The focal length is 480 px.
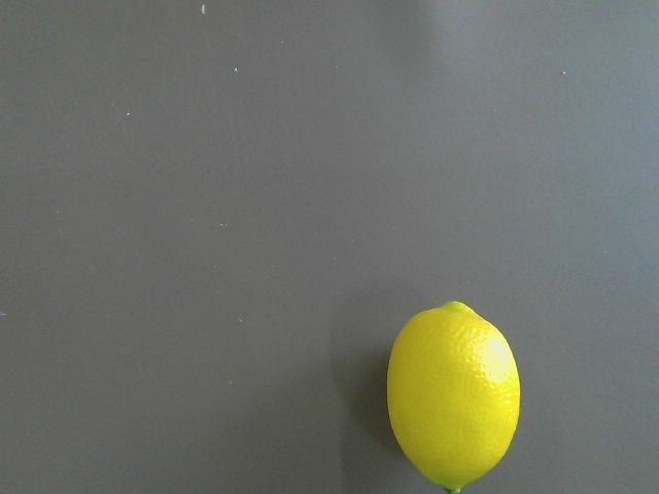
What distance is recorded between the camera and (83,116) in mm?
293

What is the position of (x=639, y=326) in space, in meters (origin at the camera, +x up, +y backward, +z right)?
(-0.049, -0.301, 0.196)

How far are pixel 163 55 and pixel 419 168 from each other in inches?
7.11

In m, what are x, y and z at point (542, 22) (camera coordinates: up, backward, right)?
(0.165, -0.346, 0.154)

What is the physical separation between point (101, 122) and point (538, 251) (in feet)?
0.93

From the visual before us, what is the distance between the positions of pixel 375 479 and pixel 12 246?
0.795ft

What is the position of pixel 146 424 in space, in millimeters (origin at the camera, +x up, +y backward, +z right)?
(-94, -258, -99)

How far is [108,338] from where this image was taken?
266 mm

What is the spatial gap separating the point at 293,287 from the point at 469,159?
143 millimetres

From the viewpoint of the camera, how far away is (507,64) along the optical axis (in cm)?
33.5

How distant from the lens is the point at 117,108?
297 mm

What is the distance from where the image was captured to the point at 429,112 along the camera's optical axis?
31.9 cm

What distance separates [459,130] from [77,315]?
26.0 cm

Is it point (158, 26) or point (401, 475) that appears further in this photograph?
point (158, 26)

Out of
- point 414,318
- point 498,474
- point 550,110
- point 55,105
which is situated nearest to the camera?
point 414,318

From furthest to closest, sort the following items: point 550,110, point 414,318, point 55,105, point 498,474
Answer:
point 550,110 > point 55,105 > point 498,474 > point 414,318

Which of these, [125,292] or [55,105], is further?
[55,105]

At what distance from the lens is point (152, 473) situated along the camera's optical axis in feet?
0.83

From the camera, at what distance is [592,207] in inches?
12.47

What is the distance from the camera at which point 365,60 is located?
323mm

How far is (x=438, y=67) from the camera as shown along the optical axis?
32.8cm

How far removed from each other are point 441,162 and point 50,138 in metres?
0.24

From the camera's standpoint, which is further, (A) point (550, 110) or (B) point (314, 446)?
(A) point (550, 110)
